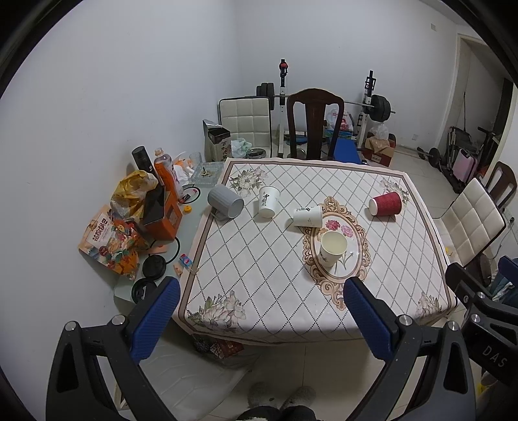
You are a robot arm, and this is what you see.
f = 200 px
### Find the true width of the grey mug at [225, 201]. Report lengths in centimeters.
approx. 8.3 cm

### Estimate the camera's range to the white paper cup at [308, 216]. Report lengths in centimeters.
approx. 59.4 cm

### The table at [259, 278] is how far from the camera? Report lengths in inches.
approx. 21.0 in

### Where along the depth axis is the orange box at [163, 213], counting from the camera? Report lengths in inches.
approx. 21.1 in

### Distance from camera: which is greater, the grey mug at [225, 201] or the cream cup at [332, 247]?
the grey mug

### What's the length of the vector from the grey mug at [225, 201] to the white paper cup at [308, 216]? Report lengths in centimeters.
approx. 26.4 cm

